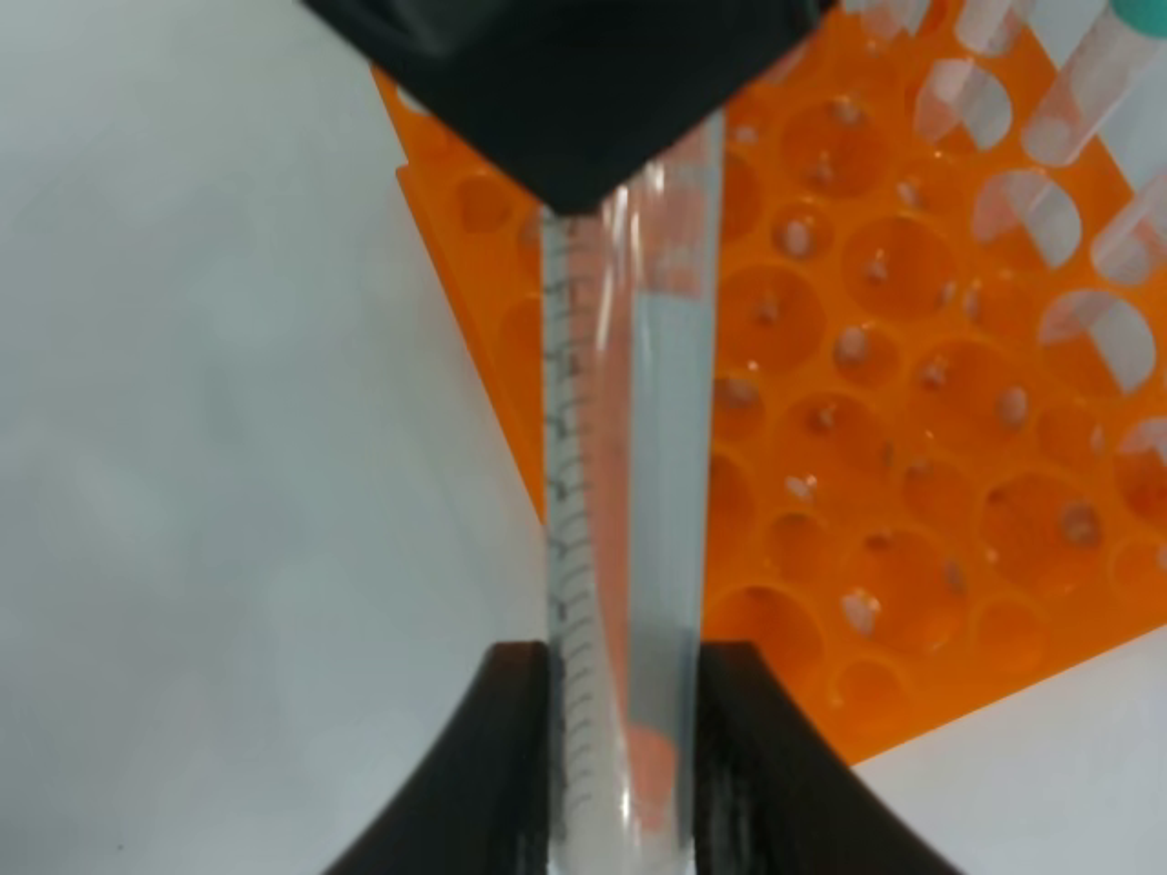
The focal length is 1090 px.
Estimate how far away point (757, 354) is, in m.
0.275
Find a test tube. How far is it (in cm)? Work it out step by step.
Pixel: (1120, 46)
Endpoints: (1069, 58), (1125, 97)
Span in pixels = √((1125 − 1069)² + (97 − 58)²) = 68 px
Real span ≈ 1.6 cm
Depth = focal length × real span ÷ span in pixels = 1090 × 1.6 ÷ 68 = 25.6 cm
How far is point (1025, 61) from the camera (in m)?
0.297
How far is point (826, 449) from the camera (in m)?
0.273
